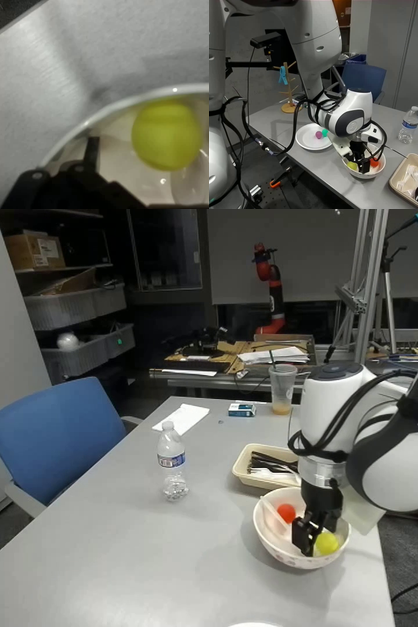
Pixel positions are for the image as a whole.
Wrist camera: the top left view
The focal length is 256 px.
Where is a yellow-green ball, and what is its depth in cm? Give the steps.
Position in the image: (167, 134)
Endpoints: (151, 167), (183, 103)
Span in pixels = √((183 − 151)² + (167 − 103)²) = 72 px
Physical span ≈ 4.7 cm
Distance = focal length × physical span ÷ span in pixels = 256 × 4.7 ÷ 72 = 16.7 cm
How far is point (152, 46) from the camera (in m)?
0.17
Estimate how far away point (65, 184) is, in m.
0.12
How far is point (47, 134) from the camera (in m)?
0.20
